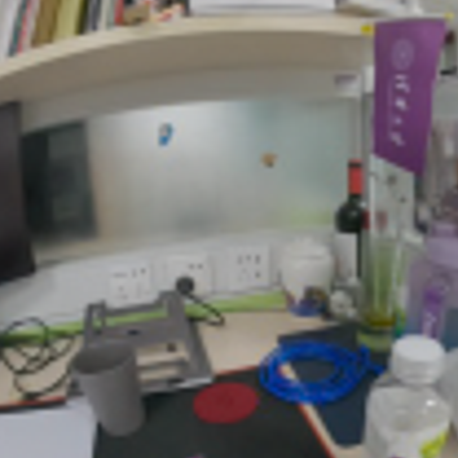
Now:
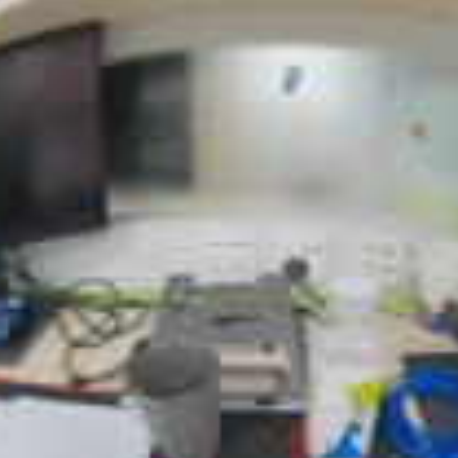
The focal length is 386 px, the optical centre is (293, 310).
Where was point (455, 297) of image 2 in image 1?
[313, 284]
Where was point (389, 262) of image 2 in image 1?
[258, 268]
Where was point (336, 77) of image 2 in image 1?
[201, 127]
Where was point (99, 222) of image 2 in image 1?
[27, 269]
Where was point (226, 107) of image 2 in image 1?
[117, 163]
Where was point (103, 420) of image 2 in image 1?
[57, 420]
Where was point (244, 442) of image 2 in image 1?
[162, 412]
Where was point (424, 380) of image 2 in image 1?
[296, 350]
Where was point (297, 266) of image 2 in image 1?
[185, 283]
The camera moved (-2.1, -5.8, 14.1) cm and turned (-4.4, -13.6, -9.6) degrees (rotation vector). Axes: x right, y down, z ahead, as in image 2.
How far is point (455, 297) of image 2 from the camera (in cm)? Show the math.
In image 1: (313, 284)
Lens distortion: too large to triangulate
Depth by eye ≈ 49.3 cm
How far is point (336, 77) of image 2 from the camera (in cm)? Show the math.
In image 1: (201, 127)
Lens distortion: too large to triangulate
Depth by eye ≈ 47.1 cm
